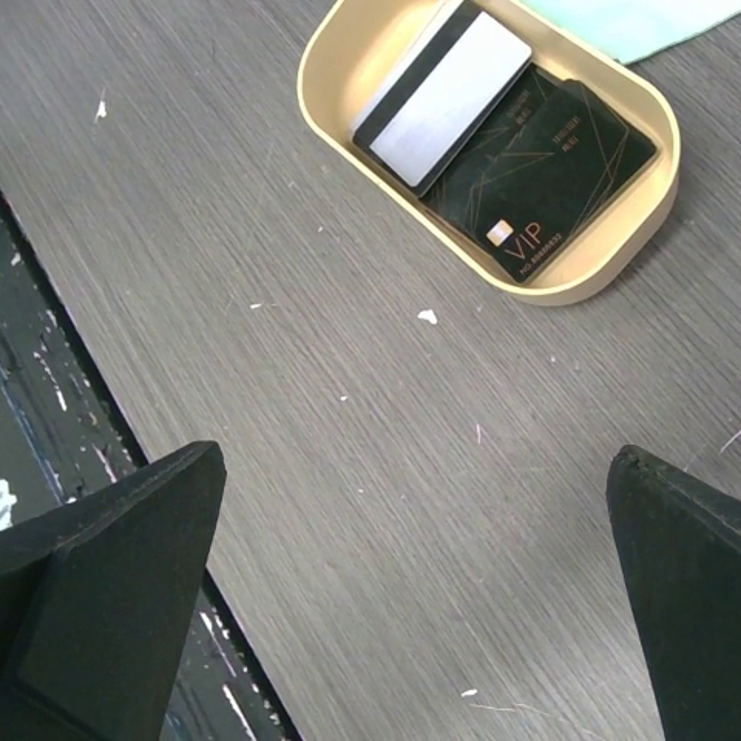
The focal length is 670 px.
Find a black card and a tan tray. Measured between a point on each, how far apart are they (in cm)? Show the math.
Black card: at (573, 155), depth ~ 30.7 cm
Tan tray: at (369, 30), depth ~ 34.6 cm
Offset across the image ~ 12.5 cm
Depth offset = 34.6 - 30.7 = 3.9 cm
Total distance = sqrt(offset across the image**2 + depth offset**2) = sqrt(12.5**2 + 3.9**2) = 13.1 cm
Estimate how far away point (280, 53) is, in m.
0.388
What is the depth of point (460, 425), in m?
0.330
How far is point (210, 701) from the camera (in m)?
0.371
